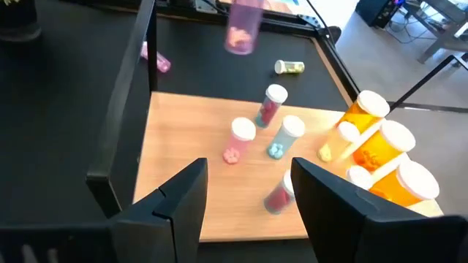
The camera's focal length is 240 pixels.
(1) Once the picture is given a quarter turn to the right, is the pink bottle near 243,126 positioned higher or lower than the white cap near 373,103? Return JSON.
Solution: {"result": "higher"}
(2) In image coordinates where x increases rightward, what sign, positive or negative, does the horizontal displacement from the white cap near 373,103 to the pink bottle near 243,126 have? Return JSON.
Solution: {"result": "negative"}
